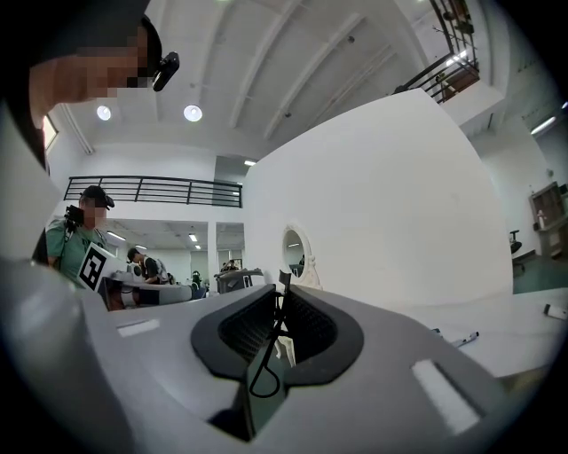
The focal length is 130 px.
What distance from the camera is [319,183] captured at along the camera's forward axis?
49.71 inches

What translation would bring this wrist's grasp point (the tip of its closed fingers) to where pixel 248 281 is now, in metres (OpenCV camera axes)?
(-0.500, 0.792, 1.702)

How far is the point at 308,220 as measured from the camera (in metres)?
1.39

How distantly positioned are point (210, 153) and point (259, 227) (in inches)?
138.45

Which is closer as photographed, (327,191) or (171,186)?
(327,191)

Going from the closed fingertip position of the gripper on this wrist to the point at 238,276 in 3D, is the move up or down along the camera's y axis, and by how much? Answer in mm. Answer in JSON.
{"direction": "down", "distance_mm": 699}

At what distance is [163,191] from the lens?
2.93 m

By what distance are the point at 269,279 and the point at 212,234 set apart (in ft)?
6.67

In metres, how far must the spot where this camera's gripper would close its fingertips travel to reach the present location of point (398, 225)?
0.89

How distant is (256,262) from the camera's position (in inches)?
105.28

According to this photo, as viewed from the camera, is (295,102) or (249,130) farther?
(249,130)

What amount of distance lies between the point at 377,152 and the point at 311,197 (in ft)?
2.44

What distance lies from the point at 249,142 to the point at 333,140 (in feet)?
15.77

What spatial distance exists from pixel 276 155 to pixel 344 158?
1.40m

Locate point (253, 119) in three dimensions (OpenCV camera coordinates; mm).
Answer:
(-1160, -3954, 4253)

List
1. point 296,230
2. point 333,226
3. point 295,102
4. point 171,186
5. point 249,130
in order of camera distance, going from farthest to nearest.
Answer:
point 249,130 → point 295,102 → point 171,186 → point 296,230 → point 333,226

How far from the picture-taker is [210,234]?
3182 mm

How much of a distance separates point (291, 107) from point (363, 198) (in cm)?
501.2

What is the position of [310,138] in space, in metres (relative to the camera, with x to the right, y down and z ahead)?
(0.303, -0.978, 1.379)

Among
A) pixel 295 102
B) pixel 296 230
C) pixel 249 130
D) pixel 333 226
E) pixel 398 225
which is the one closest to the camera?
pixel 398 225

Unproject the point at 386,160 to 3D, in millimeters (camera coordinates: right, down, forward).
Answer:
(679, -414, 710)

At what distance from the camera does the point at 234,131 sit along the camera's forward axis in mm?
4559

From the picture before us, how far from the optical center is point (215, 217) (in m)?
3.35

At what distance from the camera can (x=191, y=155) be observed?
362.3 centimetres

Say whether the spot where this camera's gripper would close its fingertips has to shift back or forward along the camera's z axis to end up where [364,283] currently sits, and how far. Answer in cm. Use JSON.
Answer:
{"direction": "forward", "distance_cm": 72.2}

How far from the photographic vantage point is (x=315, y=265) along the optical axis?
1.27m

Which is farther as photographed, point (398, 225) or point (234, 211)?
point (234, 211)
